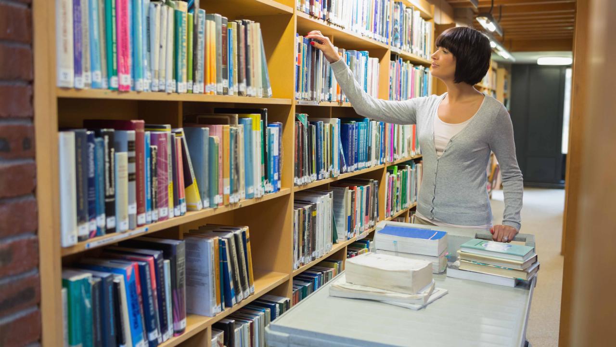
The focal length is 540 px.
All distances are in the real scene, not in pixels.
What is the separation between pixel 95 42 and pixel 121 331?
0.80 m

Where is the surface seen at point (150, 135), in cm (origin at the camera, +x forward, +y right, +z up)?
(165, -48, 12)

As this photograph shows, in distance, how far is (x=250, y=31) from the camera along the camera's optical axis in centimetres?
215

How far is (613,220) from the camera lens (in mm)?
1131

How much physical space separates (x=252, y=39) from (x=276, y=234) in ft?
2.99

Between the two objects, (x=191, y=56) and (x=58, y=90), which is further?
(x=191, y=56)

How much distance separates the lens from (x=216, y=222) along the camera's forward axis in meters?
2.57

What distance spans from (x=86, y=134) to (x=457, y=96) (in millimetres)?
1647

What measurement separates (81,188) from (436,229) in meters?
1.35

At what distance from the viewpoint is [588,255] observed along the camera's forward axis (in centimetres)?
170

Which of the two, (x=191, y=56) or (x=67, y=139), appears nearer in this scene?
(x=67, y=139)

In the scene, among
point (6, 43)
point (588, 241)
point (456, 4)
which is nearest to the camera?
point (6, 43)

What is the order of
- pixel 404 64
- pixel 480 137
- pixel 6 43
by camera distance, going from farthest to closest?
1. pixel 404 64
2. pixel 480 137
3. pixel 6 43

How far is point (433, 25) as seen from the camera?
5027 millimetres

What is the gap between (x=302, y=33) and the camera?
2.99 m

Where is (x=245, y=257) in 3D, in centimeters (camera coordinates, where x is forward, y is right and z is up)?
(218, -25, -34)

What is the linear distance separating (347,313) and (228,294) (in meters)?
0.67

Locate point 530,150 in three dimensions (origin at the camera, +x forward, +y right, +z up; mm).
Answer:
(12508, 5123, 526)

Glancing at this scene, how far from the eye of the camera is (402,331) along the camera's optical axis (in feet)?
4.66

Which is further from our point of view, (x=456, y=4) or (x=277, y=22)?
(x=456, y=4)

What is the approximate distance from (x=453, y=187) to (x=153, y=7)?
146 cm

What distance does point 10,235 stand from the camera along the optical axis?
1.27m

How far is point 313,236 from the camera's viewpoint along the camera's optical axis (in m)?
2.81
